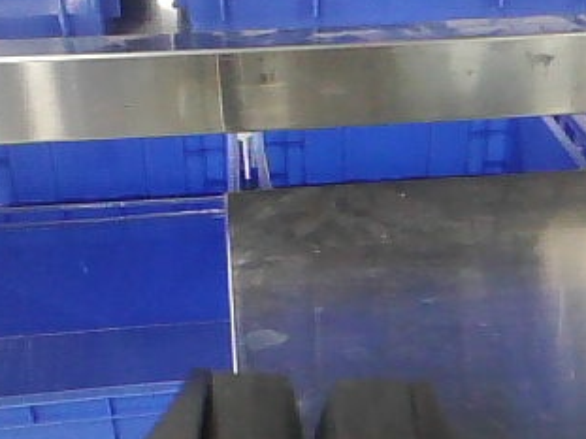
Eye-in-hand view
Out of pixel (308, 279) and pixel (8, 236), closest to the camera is pixel (308, 279).
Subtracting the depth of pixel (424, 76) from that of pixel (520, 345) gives -12.2 cm.
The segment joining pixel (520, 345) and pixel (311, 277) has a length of 12.9 cm.
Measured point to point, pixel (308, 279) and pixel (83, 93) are 19.4 cm apart.
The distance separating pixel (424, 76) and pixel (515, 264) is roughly 14.2 cm.
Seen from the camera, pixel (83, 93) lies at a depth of 60.3 cm.
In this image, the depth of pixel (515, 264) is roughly 56.1 cm.
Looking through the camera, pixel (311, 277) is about 55.4 cm away.
